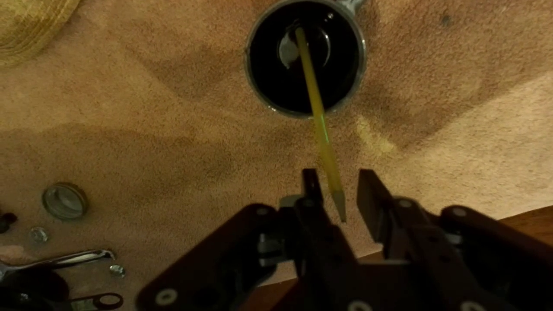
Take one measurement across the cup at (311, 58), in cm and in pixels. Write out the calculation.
Actual size ≈ 7.4 cm
Endpoints: (245, 58), (365, 58)
Apparent size = 365 - 245 = 120 px
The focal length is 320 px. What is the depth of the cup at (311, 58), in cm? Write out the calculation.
Distance = focal length × actual size / apparent size = 320 × 7.4 / 120 = 19.7 cm
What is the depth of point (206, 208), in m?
0.340
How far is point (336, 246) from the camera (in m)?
0.094
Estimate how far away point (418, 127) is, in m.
0.293
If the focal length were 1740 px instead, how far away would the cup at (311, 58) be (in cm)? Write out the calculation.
Distance = focal length × actual size / apparent size = 1740 × 7.4 / 120 = 107.3 cm
